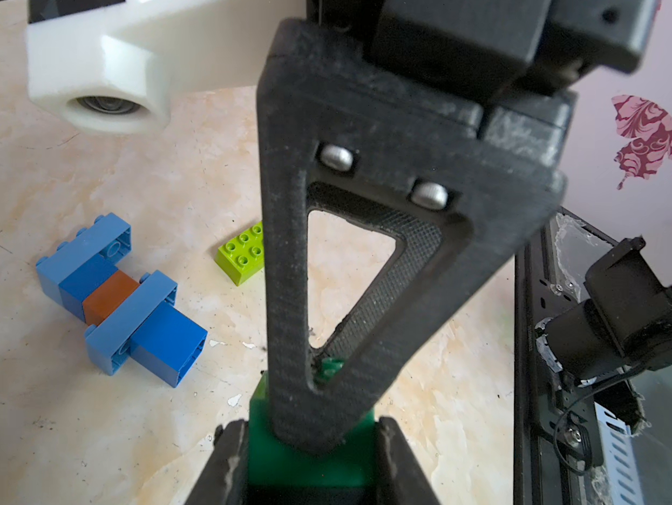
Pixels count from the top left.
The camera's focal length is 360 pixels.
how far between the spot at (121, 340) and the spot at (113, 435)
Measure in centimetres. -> approximately 5 centimetres
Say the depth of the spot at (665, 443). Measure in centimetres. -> approximately 43 centimetres
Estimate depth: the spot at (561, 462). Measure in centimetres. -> approximately 36 centimetres
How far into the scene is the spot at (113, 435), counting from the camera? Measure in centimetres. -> approximately 22 centimetres
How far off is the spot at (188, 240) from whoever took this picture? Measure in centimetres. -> approximately 32 centimetres
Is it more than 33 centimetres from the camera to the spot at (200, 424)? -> nope
